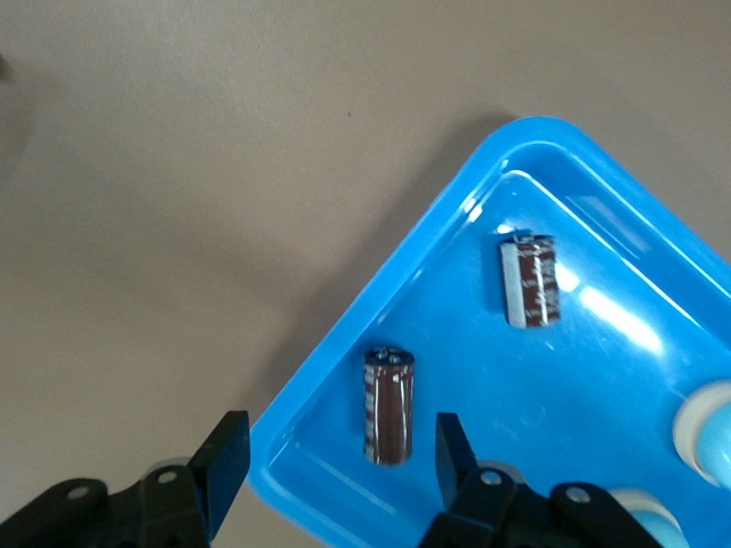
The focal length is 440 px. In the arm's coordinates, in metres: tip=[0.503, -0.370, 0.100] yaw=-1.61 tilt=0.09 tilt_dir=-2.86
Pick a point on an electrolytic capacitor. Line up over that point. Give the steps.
Electrolytic capacitor: at (387, 405)
Spot straight below the gripper: (346, 353)
Offset right in the picture ≈ 0.023 m
Offset up in the picture ≈ -0.022 m
Picture right, in the arm's axes = (cos(yaw), sin(yaw)) = (cos(-1.61), sin(-1.61)) = (-0.039, -0.999)
Picture up, in the arm's axes = (-sin(yaw), cos(yaw)) = (0.999, -0.039)
Move = offset right × picture right + offset up × picture up = 0.023 × (-0.039, -0.999) + (-0.022) × (0.999, -0.039) = (-0.023, -0.022) m
Goal = tip + move = (0.503, -0.370) + (-0.023, -0.022) = (0.480, -0.392) m
Distance to move = √((-0.023)² + (-0.022)²) = 0.032 m
Already lined up (within 0.02 m)? 0.032 ≥ 0.02, so no
